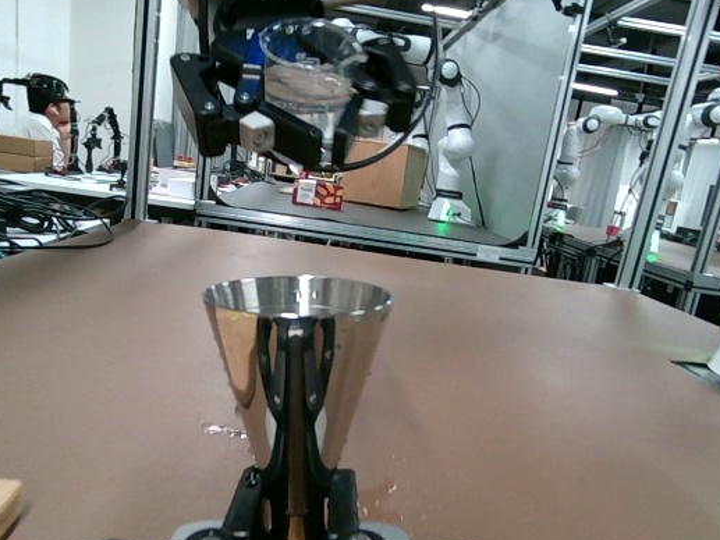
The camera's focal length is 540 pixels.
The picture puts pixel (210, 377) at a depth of 45 centimeters.
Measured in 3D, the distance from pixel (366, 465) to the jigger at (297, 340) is 27 centimeters.
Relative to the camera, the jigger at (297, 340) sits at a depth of 11 centimeters.
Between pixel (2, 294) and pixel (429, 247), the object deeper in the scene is pixel (429, 247).
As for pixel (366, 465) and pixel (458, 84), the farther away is pixel (458, 84).
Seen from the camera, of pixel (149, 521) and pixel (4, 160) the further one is pixel (4, 160).
